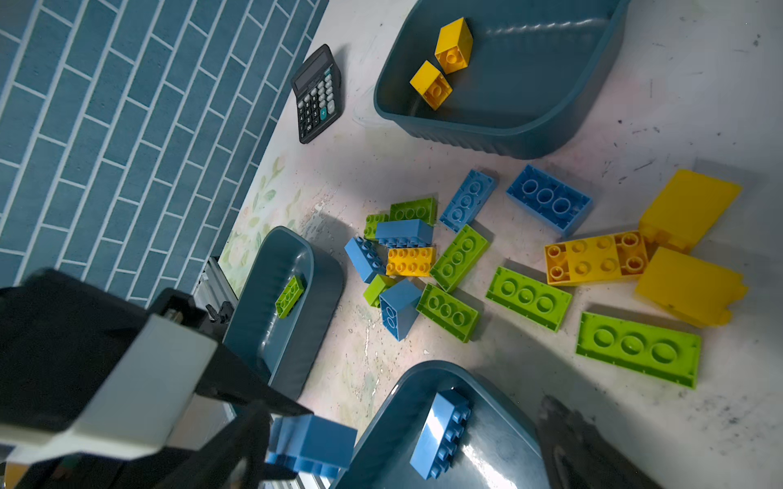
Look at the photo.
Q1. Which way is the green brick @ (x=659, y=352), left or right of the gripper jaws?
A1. Right.

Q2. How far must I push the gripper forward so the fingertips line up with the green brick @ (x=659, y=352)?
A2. Approx. 7.4 centimeters.

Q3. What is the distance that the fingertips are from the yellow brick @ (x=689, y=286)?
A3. Approx. 19.5 centimeters.

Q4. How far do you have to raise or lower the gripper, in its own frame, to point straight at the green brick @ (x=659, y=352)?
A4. 4.9 centimeters down.

